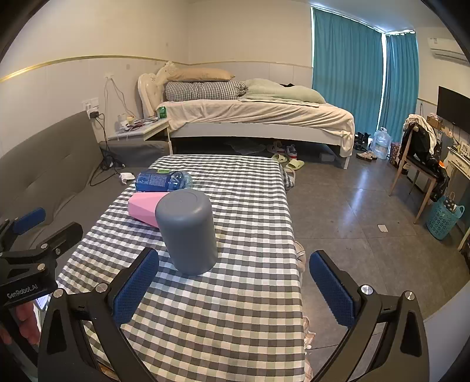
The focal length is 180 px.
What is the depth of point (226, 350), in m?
0.145
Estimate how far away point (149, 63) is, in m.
1.470
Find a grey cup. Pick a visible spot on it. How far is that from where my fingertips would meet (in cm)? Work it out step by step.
Where the fingertips would meet: at (235, 247), depth ≈ 12.9 cm
Grey cup: at (188, 231), depth ≈ 18.8 cm
Ahead = object depth − fingertip depth = 18.8 − 12.9 = 5.9 cm
Right of the fingertips ≈ -5.1 cm
Down from the fingertips ≈ -0.1 cm
Straight-line distance = √(ahead² + right² + down²) = √(5.9² + (-5.1)² + (-0.1)²) = 7.8 cm
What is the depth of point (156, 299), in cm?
19.5
